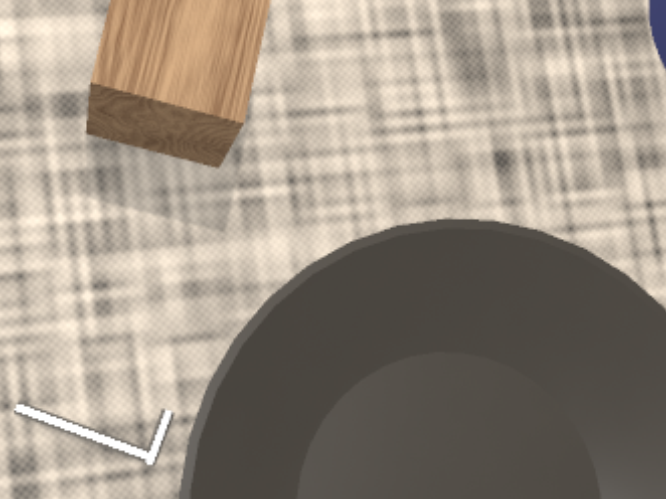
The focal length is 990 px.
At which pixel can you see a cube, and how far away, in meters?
[178,55], 0.275 meters

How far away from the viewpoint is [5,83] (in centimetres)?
30.4

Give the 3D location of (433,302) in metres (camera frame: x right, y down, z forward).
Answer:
(0.031, 0.017, 0.315)

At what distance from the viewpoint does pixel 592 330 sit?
323 millimetres

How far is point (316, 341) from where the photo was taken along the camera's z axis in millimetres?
299

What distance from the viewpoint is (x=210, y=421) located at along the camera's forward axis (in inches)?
10.84

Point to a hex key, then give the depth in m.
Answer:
[101,437], 0.286 m

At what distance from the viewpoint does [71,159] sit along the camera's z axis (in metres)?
0.30

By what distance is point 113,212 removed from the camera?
0.999 feet

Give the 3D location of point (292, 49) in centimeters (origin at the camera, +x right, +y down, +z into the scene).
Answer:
(-1.4, -6.6, 33.2)

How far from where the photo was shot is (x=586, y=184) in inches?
13.82

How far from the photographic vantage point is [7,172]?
29.8 cm
